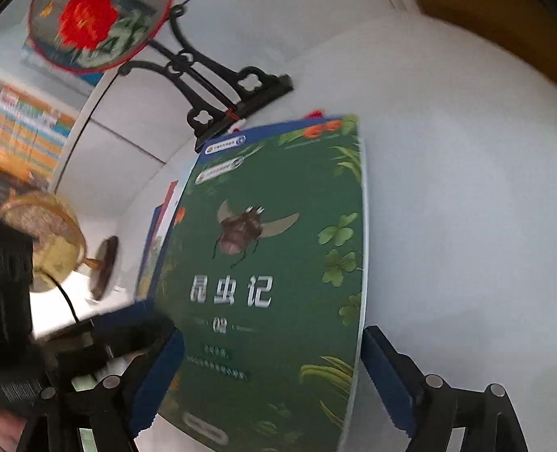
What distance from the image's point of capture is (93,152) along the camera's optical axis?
33.5cm

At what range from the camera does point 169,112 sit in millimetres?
332

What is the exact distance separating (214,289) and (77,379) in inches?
3.89

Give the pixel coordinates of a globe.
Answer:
[47,235]

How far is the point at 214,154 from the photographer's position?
0.227 metres

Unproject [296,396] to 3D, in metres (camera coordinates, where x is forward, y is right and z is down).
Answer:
(0.093, 0.009, 0.077)

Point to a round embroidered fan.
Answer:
(99, 22)

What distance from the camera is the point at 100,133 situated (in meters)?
0.314

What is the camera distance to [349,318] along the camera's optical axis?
99 mm

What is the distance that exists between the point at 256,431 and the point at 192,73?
12.88 inches

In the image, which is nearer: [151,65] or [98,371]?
[98,371]

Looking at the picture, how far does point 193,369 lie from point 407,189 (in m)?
0.171

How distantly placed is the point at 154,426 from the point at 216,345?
146 millimetres

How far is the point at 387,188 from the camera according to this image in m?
0.138

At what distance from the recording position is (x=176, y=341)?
94 millimetres

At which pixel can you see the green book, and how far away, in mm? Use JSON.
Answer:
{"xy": [265, 259], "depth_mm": 137}

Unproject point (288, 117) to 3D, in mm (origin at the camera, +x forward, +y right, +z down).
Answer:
(231, 11, -109)

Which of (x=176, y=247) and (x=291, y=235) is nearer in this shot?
(x=291, y=235)

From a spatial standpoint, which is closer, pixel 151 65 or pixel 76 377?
pixel 76 377

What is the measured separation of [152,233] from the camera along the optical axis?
285 mm
